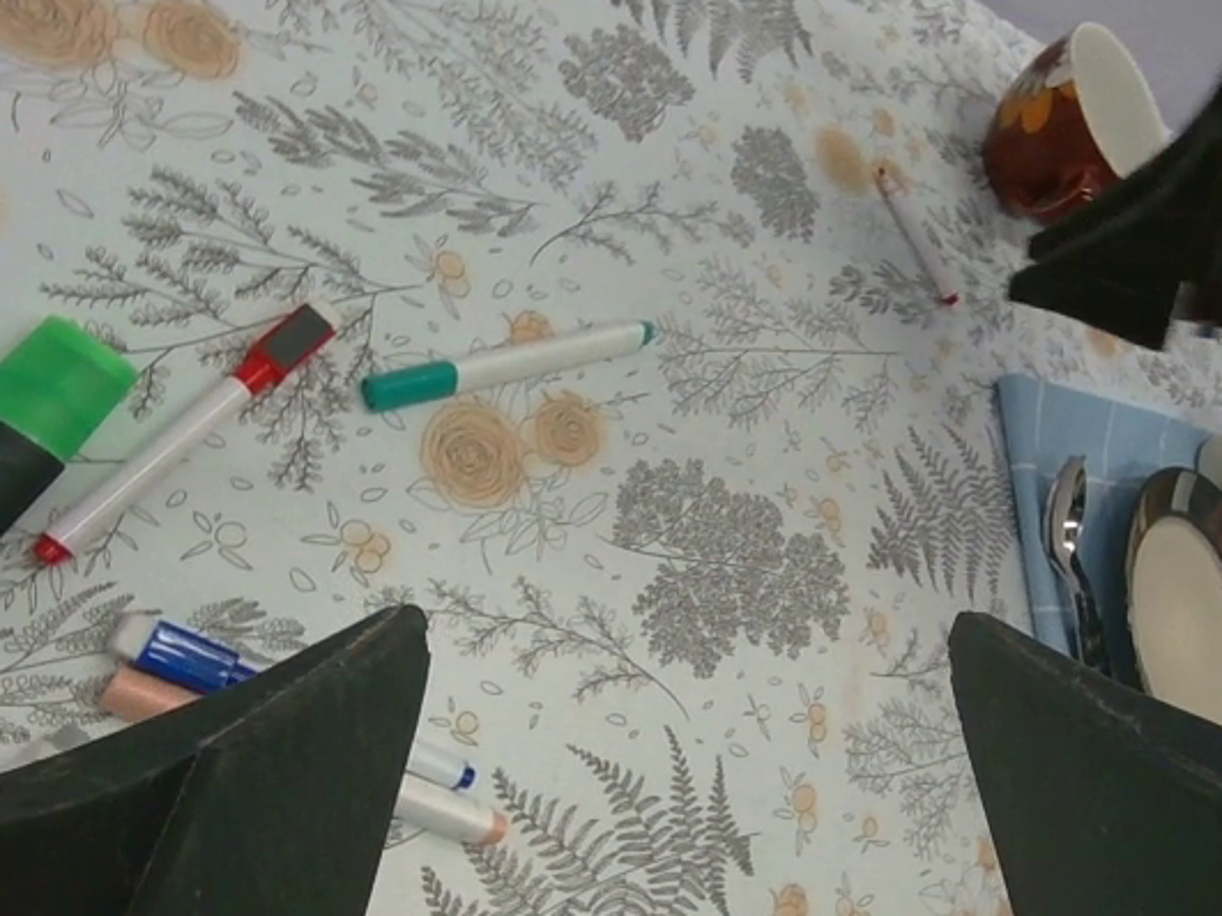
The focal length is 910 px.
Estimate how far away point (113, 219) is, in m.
0.26
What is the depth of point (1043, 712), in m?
0.11
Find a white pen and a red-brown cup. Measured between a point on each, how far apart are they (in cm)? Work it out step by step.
White pen: pixel (445, 378), depth ≈ 30.9 cm
Red-brown cup: pixel (1078, 120), depth ≈ 50.6 cm
Difference in the image plane ≈ 35.0 cm
Depth difference = 50.6 - 30.9 = 19.7 cm
Distance = sqrt(difference in the image plane^2 + depth difference^2) = sqrt(35.0^2 + 19.7^2) = 40.2 cm
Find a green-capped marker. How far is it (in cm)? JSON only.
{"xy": [56, 385], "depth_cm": 23.3}
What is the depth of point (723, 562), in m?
0.38
